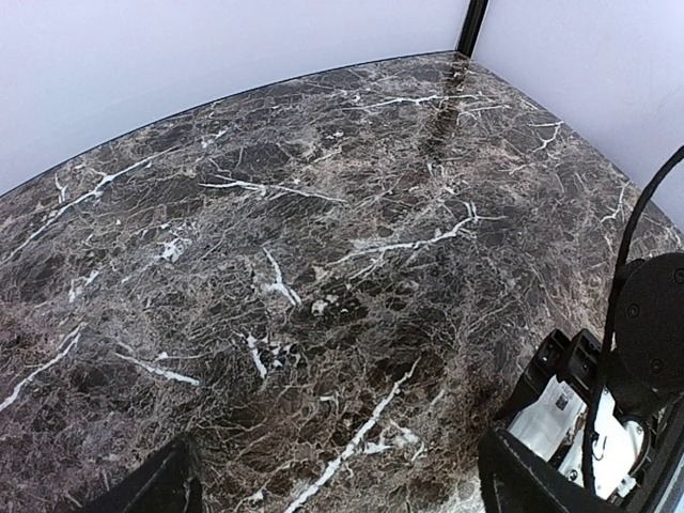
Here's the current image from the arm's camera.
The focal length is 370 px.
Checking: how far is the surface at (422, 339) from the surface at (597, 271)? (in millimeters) 262 mm
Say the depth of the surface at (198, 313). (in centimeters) About 30.8 cm.
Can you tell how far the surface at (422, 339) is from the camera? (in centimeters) I'd estimate 31.1 cm.
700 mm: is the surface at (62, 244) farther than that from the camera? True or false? False
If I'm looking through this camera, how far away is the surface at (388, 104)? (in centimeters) 53.0 cm from the camera.
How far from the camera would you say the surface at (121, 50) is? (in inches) The depth is 15.1 in.
